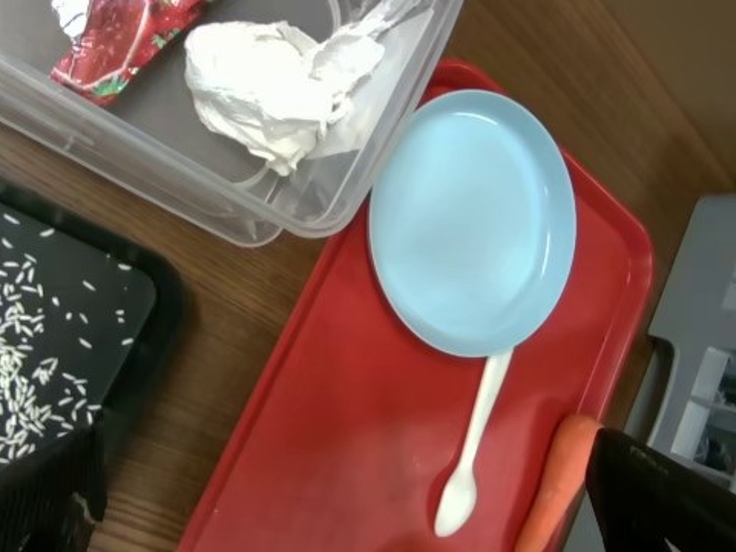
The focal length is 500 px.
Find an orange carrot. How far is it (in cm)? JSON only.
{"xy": [557, 476], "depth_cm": 39.7}
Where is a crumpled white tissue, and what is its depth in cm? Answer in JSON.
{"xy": [267, 85], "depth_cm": 24.0}
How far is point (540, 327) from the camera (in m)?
0.404
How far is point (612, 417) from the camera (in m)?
0.455
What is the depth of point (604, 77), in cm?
42.8
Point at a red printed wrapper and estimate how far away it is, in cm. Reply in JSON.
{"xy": [121, 37], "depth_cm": 24.3}
